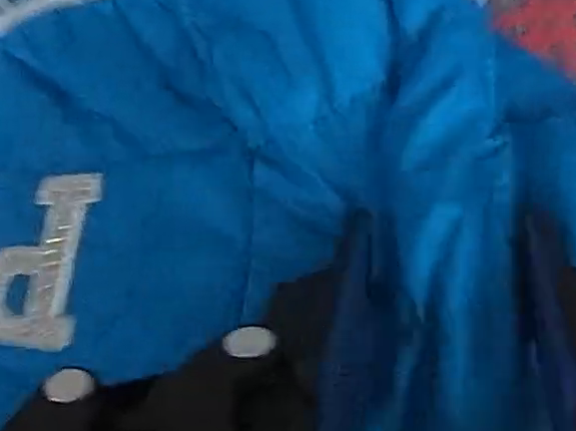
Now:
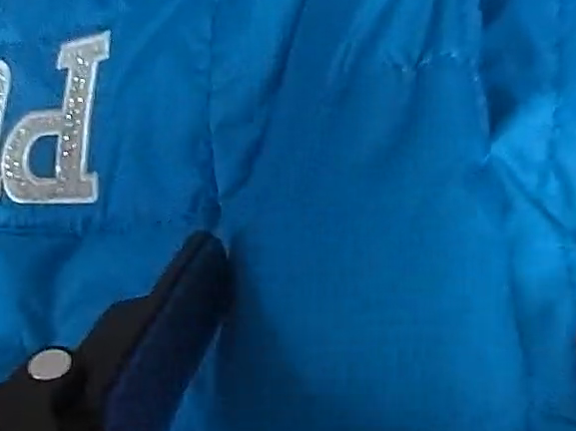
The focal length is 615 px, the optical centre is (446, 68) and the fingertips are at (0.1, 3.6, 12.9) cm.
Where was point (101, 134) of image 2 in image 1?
[90, 284]
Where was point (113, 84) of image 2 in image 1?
[105, 234]
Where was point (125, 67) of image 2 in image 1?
[120, 219]
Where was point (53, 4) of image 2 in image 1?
[33, 128]
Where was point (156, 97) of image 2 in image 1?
[161, 260]
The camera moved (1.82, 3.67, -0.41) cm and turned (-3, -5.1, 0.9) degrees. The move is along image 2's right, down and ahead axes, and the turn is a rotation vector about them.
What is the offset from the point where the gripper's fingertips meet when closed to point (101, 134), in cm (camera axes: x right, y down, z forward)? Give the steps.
In image 1: (90, 284)
Lens distortion: too large to triangulate
Estimated depth ≈ 14.3 cm
Right of the camera ≈ -9.1 cm
Down from the camera ≈ 1.7 cm
Offset = (right, down, depth) − fingertips = (-9.1, 1.7, 14.3) − (0.1, 3.6, 12.9) = (-9.2, -1.9, 1.4) cm
Is that point where the fingertips would close? no
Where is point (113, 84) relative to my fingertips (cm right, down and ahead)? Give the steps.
In image 1: (105, 234)
Lens distortion: too large to triangulate
Estimated depth ≈ 14.8 cm
Right of the camera ≈ -9.0 cm
Down from the camera ≈ 0.4 cm
Offset = (right, down, depth) − fingertips = (-9.0, 0.4, 14.8) − (0.1, 3.6, 12.9) = (-9.1, -3.2, 1.9) cm
Is that point where the fingertips would close? no
